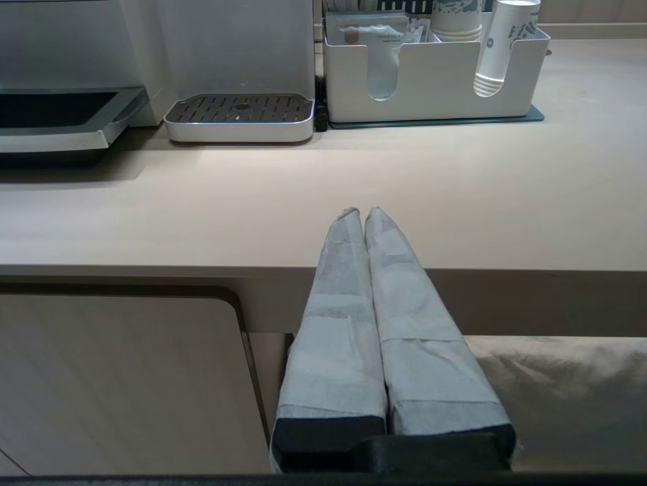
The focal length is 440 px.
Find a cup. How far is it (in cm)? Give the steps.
Pixel: (455, 22)
Edges: (431, 19), (480, 19)
Size in pixels = 480 - 431 = 49 px
True size ≈ 6.5 cm
Distance = focal length * true size / size in pixels = 440 * 6.5 / 49 = 58.4 cm
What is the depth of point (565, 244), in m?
0.399
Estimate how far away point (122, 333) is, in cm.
44.5
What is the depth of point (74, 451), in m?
0.636
